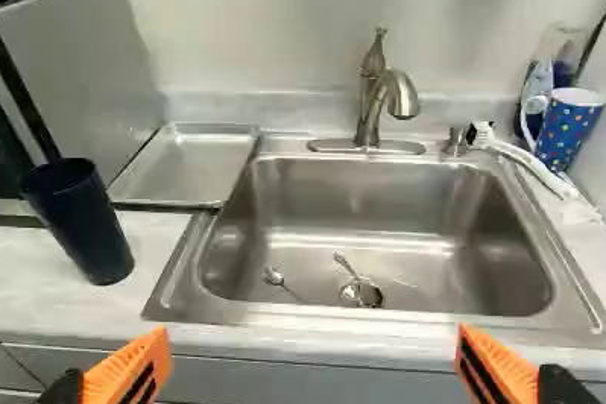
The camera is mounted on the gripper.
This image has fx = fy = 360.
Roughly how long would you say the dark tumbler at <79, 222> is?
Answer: 171 millimeters
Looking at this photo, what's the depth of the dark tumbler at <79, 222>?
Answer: 419 millimeters
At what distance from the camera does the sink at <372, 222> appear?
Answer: 812 millimeters
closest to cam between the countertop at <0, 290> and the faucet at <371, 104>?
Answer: The countertop
